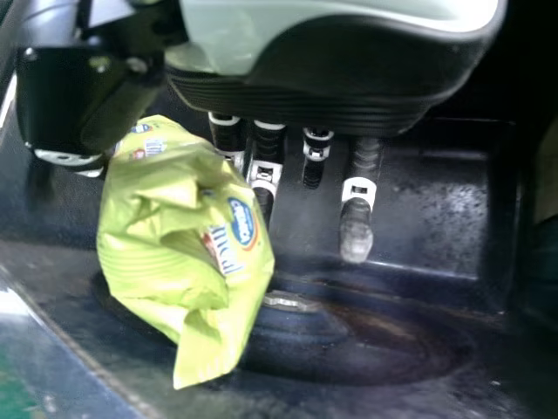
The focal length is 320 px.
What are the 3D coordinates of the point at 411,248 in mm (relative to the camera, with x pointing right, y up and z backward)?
(129, -63, -325)

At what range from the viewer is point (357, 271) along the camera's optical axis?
34.5cm

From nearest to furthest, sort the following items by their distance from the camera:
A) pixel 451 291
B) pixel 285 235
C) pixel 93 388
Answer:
pixel 93 388 < pixel 451 291 < pixel 285 235

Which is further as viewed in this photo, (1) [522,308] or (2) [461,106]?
(2) [461,106]

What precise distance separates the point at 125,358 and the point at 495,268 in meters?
0.310

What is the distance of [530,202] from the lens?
0.757 feet

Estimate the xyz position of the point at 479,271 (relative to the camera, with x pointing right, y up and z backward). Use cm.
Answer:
(18.8, -8.1, -28.0)

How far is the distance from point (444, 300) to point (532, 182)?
0.139 m

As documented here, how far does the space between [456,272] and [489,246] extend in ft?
0.143

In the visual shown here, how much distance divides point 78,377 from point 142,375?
2.0cm

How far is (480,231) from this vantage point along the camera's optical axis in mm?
288

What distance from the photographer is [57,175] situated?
0.192 meters

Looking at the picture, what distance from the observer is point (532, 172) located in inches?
9.01

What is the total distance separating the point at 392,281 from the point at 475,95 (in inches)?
8.11

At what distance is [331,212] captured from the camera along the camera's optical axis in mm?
382

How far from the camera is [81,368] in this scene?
2.72 inches

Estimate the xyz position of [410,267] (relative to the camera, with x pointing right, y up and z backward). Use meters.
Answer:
(0.127, -0.083, -0.322)

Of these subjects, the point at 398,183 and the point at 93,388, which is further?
the point at 398,183

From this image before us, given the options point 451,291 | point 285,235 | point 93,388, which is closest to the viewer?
point 93,388

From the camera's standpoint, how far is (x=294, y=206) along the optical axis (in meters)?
0.403

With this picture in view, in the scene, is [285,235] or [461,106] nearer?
[461,106]

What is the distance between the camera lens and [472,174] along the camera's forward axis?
30.2 cm

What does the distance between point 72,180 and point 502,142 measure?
15.08 inches
